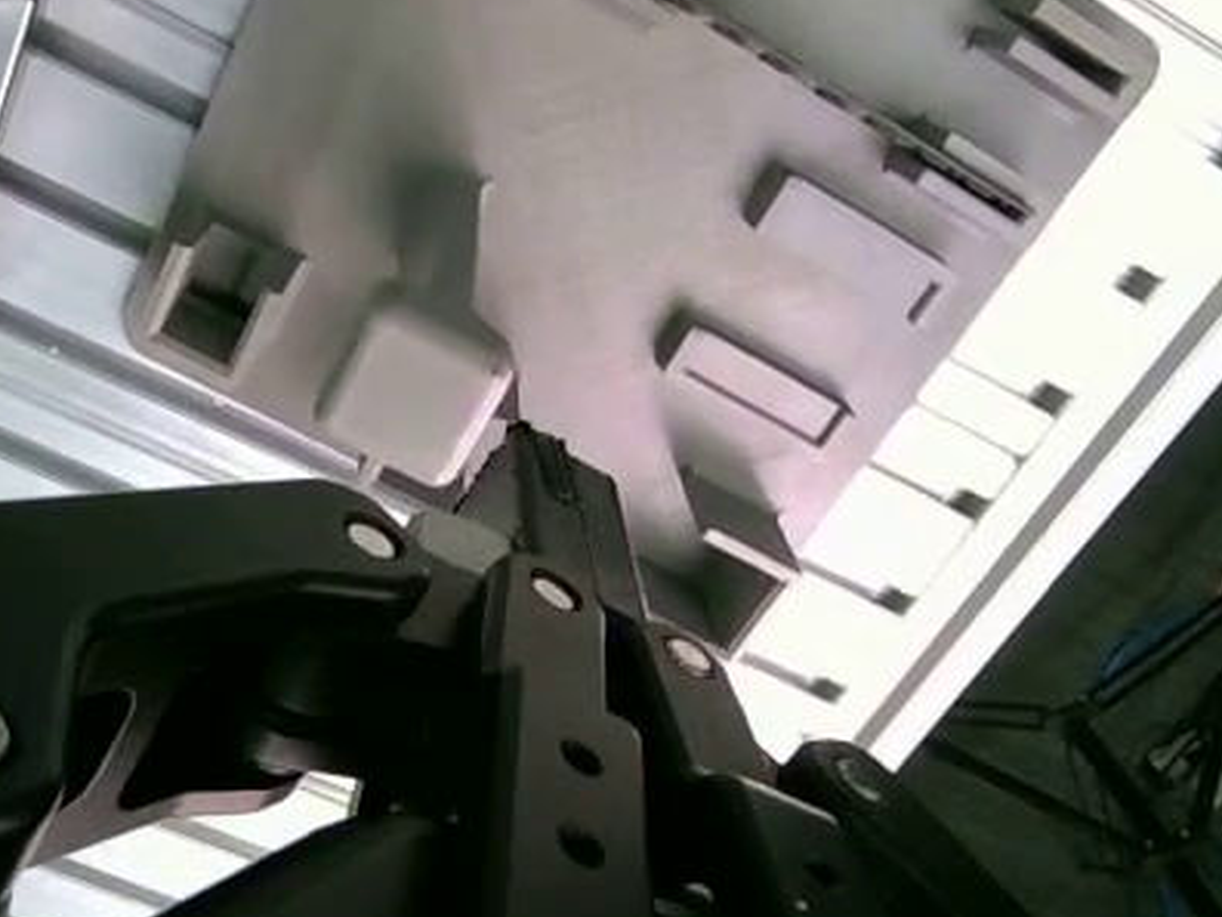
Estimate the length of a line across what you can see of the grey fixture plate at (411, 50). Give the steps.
Actual size ~ 21.6 cm
Edges: (256, 4), (980, 305)
Apparent size = sqrt((980 - 256)**2 + (305 - 4)**2) = 784 px
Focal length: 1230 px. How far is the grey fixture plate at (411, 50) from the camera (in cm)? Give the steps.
Depth = focal length * actual size / apparent size = 1230 * 21.6 / 784 = 33.9 cm
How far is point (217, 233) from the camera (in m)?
0.332
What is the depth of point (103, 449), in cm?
38.3
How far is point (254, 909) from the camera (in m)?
0.078
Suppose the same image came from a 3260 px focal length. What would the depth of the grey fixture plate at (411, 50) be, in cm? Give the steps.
Depth = focal length * actual size / apparent size = 3260 * 21.6 / 784 = 89.8 cm
